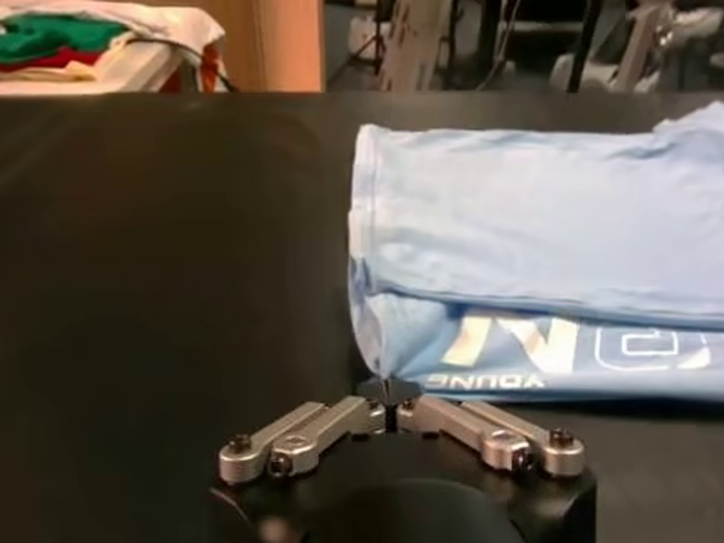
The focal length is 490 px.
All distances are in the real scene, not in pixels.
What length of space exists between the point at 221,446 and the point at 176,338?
75 millimetres

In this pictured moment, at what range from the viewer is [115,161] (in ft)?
1.397

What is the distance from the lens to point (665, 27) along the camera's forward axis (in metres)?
1.797

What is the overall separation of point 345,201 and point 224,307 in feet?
0.459

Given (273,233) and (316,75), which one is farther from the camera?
(316,75)

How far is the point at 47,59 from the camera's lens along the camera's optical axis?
58.8 centimetres

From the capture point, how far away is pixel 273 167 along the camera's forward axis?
1.387 ft

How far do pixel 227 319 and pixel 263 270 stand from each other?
0.046 meters

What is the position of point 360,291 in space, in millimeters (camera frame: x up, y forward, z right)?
(-11, 268, -1)

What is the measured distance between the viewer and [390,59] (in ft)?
9.565

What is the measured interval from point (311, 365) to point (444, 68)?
224.6 centimetres

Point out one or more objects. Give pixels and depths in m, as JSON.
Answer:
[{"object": "white lettering", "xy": [558, 346], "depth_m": 0.249}]

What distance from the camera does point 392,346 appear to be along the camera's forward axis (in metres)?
0.241

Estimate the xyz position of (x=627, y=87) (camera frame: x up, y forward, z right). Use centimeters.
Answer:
(64.0, 167.2, 92.8)

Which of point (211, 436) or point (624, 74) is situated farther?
point (624, 74)

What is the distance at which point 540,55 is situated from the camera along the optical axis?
3613 millimetres

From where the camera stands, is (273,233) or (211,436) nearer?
(211,436)

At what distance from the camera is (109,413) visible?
225 millimetres
